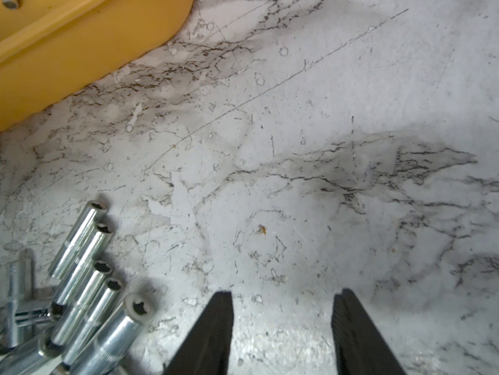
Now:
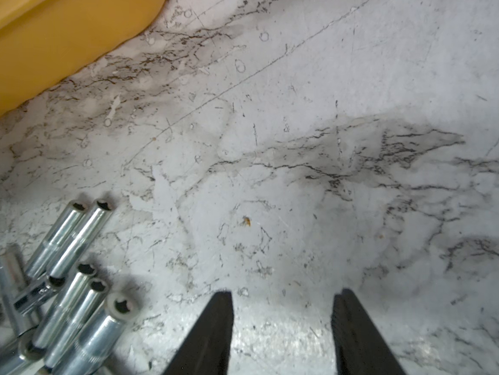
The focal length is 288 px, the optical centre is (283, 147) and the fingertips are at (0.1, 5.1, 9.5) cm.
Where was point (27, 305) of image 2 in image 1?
[46, 303]
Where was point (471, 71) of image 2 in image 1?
[484, 93]
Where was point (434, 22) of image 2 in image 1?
[450, 44]
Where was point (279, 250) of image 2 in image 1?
[293, 259]
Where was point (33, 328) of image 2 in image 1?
[52, 324]
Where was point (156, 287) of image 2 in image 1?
[172, 290]
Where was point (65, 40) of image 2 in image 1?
[94, 50]
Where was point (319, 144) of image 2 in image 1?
[335, 158]
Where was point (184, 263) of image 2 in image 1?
[200, 268]
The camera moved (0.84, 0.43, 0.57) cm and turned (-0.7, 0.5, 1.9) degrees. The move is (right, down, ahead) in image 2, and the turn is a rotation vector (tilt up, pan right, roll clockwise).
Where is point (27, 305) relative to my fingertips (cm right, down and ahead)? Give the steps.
Match in image 1: (46, 303)
Lens distortion: small
Corrected for the turn = (46, 303) rotated by (0.7, -0.5, -1.9) degrees = (49, 307)
Disparity in x = 49 − 27 = 22 px
Pixels from centre = 49 − 283 = -234 px
Depth = (focal length × move right − pixels from centre × move ahead) ÷ disparity = (288 × 0.84 − (-234) × 0.57) ÷ 22 = (241.92 − (-133.38)) ÷ 22 = 375.3 ÷ 22 = 17.1 cm
Right of the camera ≈ -15.3 cm
Down from the camera ≈ 8.9 cm
From the fingertips = (right, down, depth) − fingertips = (-15.3, 8.9, 17.1) − (0.1, 5.1, 9.5) = (-15.4, 3.8, 7.6) cm
Between the fingers? no
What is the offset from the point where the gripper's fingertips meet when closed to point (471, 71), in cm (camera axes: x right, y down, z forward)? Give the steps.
Match in image 1: (484, 93)
Lens distortion: small, but non-square pixels can throw off triangulation
Depth by eye ≈ 15.0 cm
Right of the camera ≈ 9.8 cm
Down from the camera ≈ -3.7 cm
From the fingertips = (right, down, depth) − fingertips = (9.8, -3.7, 15.0) − (0.1, 5.1, 9.5) = (9.7, -8.8, 5.5) cm
Between the fingers? no
